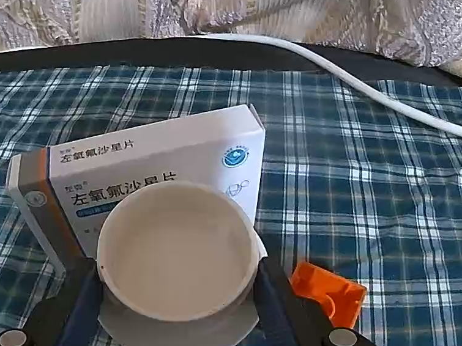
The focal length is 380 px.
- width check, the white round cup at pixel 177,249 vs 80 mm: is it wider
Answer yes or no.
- no
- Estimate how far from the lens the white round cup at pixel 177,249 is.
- Roughly 118 mm.
